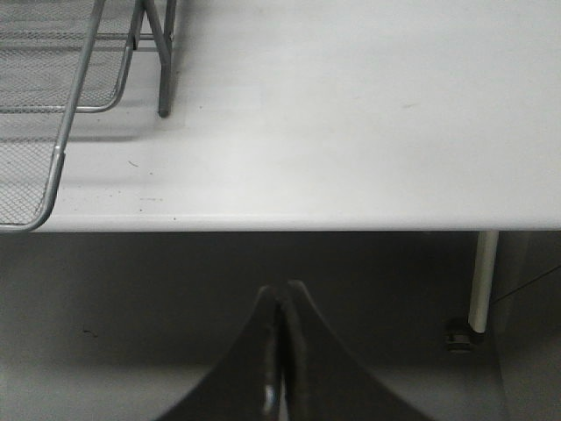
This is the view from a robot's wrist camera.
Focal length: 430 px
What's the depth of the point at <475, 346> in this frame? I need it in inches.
41.8in
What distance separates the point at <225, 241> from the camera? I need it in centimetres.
117.0cm
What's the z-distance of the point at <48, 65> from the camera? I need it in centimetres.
45.6cm
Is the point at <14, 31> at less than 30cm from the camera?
no
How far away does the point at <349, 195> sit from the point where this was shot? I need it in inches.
15.4in
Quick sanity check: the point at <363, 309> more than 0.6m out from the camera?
yes
